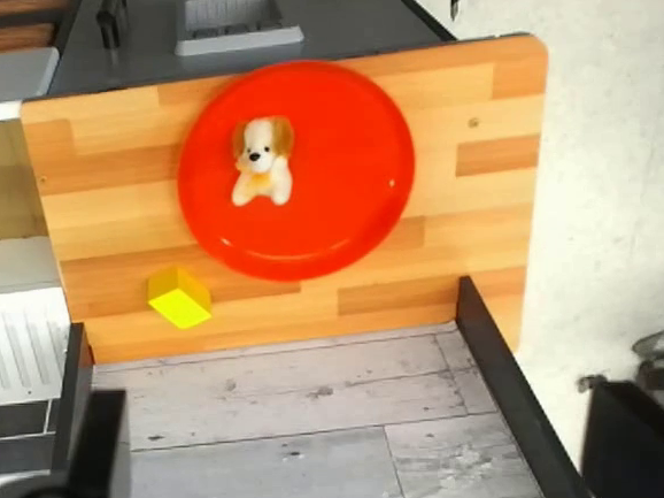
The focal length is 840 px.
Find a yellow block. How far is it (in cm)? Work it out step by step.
Pixel: (178, 298)
Edge pixels: (152, 275), (207, 320)
Span in the image = √((207 − 152)² + (320 − 275)²) = 71 px
Actual span ≈ 6.0 cm
Distance = focal length × actual span ÷ span in the image = 840 × 6.0 ÷ 71 = 71.0 cm
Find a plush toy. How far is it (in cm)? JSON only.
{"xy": [263, 162], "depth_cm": 58.7}
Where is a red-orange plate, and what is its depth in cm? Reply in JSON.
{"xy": [350, 162], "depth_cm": 63.7}
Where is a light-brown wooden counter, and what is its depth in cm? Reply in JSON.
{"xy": [494, 143], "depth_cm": 63.3}
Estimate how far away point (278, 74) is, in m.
0.61
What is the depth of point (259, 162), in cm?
58.9
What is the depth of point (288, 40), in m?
0.67
